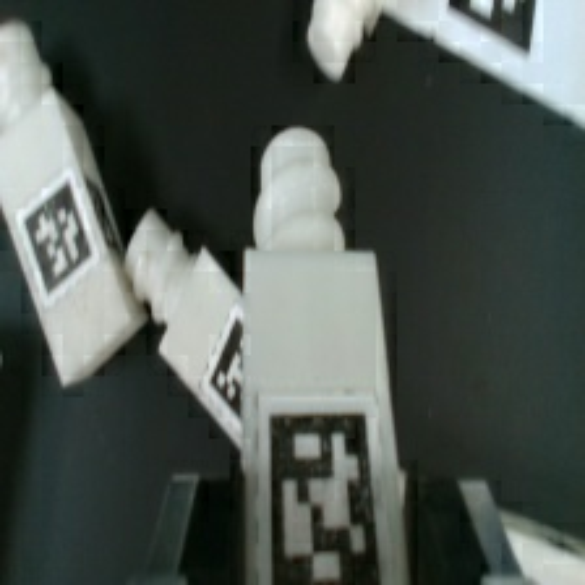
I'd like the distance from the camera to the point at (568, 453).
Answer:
Around 21.9 cm
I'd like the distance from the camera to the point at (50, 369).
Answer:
Around 19.2 cm
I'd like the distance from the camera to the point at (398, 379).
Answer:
Around 21.0 cm
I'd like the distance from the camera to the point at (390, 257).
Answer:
Around 21.3 cm
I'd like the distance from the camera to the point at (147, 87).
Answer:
Around 20.3 cm
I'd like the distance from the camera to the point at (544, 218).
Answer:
Around 22.3 cm
